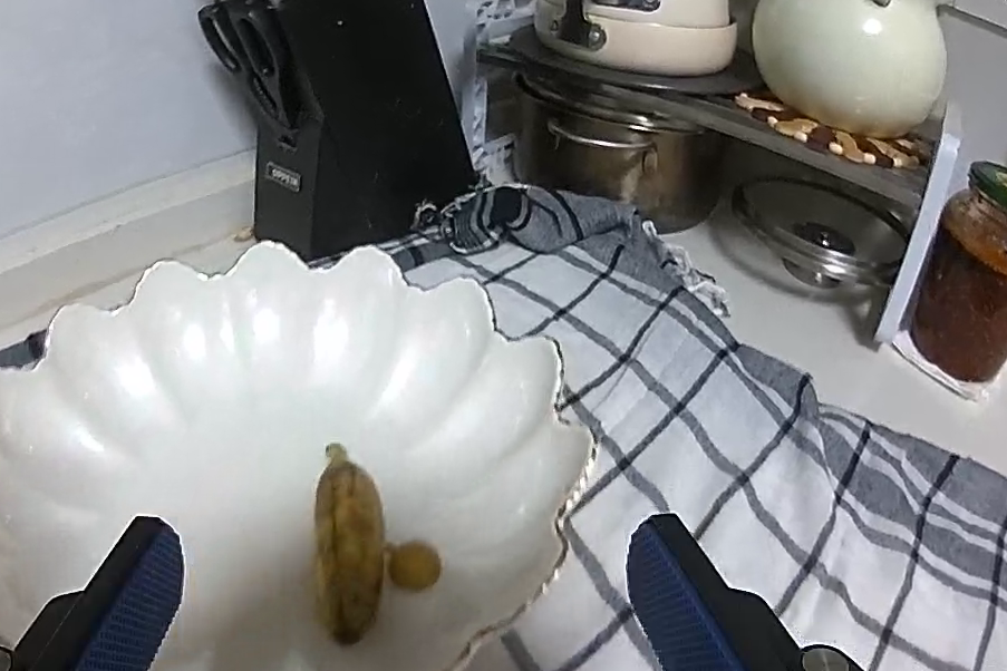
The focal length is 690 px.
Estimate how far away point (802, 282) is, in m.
0.495
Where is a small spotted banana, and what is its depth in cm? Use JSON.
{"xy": [347, 541], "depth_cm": 27.2}
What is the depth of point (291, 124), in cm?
44.8
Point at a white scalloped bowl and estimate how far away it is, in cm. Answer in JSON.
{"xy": [239, 373], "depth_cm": 38.1}
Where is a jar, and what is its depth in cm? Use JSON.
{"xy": [980, 273], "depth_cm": 34.3}
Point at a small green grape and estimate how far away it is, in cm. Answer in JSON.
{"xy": [414, 565], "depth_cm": 28.4}
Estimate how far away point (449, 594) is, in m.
0.271
